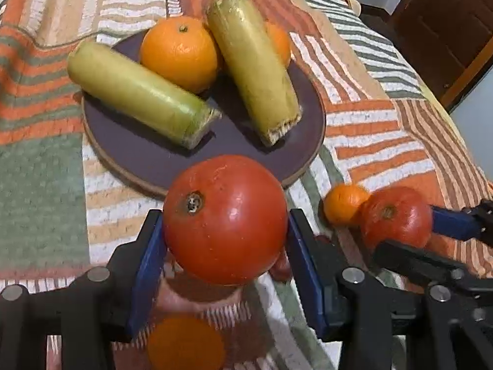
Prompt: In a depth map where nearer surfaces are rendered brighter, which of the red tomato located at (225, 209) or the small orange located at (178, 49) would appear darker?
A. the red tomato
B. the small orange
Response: B.

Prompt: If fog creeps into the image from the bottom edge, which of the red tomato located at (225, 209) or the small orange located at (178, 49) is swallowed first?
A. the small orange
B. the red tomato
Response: B.

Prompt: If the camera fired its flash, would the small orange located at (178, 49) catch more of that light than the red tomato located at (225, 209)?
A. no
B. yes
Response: A.

